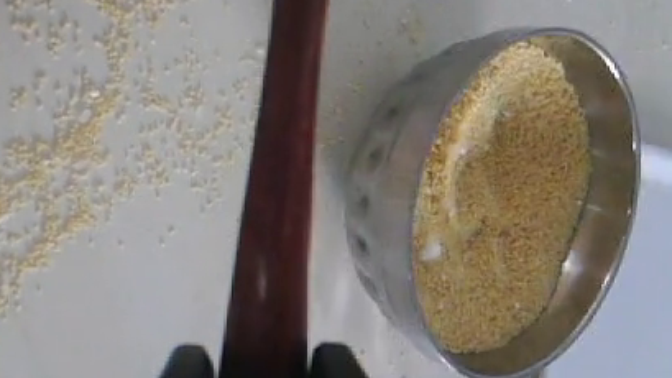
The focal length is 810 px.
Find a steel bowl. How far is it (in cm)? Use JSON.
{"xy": [393, 148], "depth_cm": 28.4}
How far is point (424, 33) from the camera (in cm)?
35.2
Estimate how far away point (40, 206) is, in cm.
26.4
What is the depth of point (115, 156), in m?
0.28
